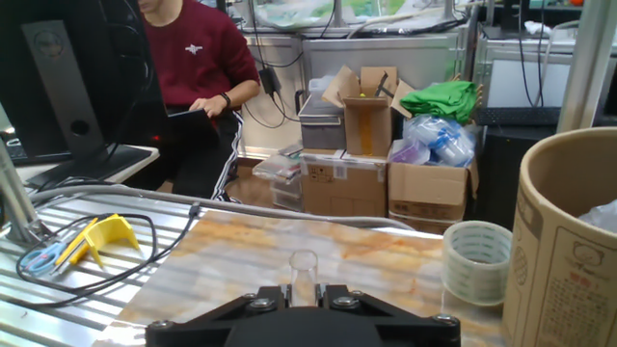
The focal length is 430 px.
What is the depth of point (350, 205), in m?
1.929
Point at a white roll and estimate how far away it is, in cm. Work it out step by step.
Location: (476, 240)
Endpoints: (471, 302), (479, 221)
Apparent size = sqrt((479 - 471)^2 + (302 - 221)^2) = 81 px
Real size ≈ 10.8 cm
Depth = focal length * real size / apparent size = 430 * 10.8 / 81 = 57.3 cm
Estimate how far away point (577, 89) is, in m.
0.468
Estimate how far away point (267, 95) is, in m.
2.318
